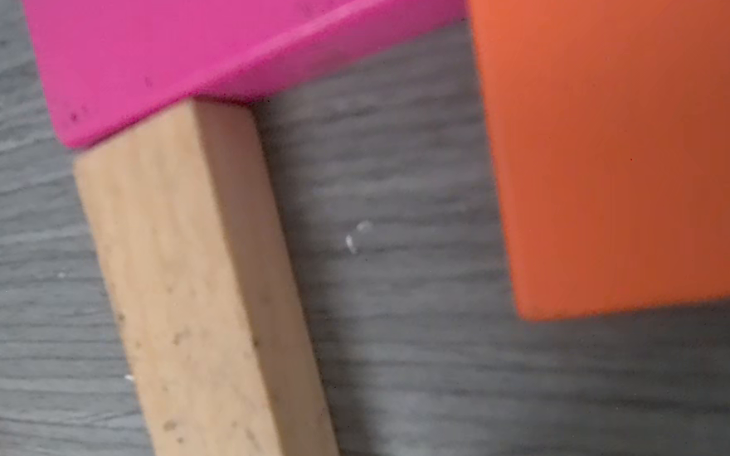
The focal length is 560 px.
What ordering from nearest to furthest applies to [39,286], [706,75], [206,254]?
1. [706,75]
2. [206,254]
3. [39,286]

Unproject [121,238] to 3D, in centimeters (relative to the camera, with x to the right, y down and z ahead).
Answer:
(-3.4, 0.2, 7.7)

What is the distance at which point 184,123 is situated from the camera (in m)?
0.07

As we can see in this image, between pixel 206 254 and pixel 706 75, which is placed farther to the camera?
pixel 206 254

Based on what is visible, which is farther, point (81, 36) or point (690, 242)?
point (81, 36)

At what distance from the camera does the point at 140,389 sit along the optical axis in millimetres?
78

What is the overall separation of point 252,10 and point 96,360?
0.232ft

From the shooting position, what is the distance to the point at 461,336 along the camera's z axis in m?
0.07

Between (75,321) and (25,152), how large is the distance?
0.100 ft

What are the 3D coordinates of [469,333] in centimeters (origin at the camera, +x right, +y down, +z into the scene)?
(1.3, 1.3, 7.2)

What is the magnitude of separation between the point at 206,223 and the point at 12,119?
5.9cm

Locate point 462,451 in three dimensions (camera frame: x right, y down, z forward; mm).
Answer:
(13, 29, 74)

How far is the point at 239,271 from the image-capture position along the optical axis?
71mm

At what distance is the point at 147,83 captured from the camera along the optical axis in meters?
0.07

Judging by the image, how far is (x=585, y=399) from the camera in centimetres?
6.7

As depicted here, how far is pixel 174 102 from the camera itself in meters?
0.07

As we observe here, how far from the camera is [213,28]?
6.8cm

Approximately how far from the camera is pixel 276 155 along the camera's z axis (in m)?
0.08

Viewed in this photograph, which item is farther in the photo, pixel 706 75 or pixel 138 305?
pixel 138 305

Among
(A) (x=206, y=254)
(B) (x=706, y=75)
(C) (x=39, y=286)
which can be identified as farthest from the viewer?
(C) (x=39, y=286)

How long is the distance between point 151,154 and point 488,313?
0.156 ft

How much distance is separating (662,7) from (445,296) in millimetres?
36
